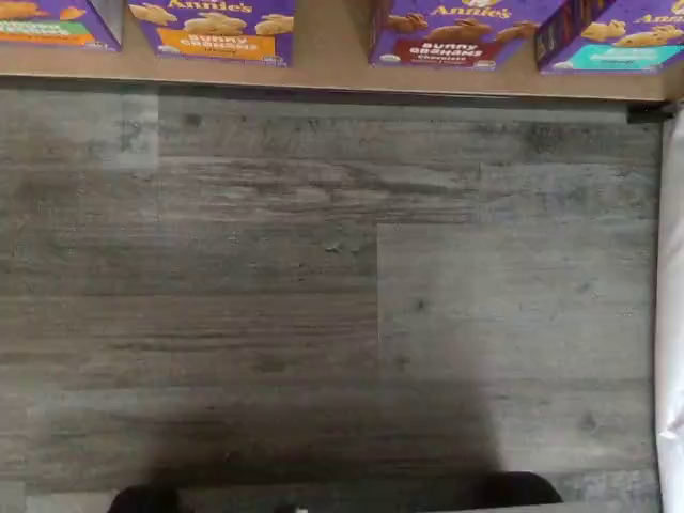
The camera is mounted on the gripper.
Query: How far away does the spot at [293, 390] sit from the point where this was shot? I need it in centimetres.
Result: It's 74cm away.
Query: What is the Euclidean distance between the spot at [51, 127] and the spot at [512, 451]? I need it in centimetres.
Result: Best guess: 64cm.
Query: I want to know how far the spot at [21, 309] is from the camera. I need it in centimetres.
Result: Looks like 71cm.
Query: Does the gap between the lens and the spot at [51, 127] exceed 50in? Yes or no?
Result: no
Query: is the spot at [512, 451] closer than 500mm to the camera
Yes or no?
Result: no
